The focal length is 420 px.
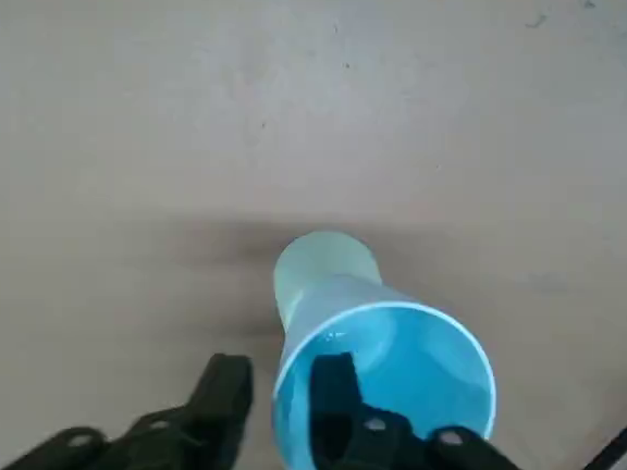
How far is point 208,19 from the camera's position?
26.4 centimetres

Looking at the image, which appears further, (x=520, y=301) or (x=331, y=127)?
(x=520, y=301)

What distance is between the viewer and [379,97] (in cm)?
27.8

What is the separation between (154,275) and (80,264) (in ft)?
0.17

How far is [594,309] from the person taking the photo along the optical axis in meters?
0.32

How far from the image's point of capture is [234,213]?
287 mm

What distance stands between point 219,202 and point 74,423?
0.664 ft

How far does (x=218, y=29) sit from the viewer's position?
0.870ft

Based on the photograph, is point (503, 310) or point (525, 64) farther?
point (503, 310)

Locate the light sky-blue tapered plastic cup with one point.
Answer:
(393, 384)

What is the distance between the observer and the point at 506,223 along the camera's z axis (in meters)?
0.30

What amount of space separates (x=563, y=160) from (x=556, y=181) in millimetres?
15

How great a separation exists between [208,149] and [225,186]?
27mm

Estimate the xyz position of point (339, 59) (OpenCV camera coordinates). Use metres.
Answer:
(0.016, -0.113, 0.273)

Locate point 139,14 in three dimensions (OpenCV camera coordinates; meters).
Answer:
(-0.108, -0.137, 0.261)

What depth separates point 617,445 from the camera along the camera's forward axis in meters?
0.33

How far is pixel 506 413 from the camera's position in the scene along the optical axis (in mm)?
328

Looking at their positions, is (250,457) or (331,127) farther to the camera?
(250,457)
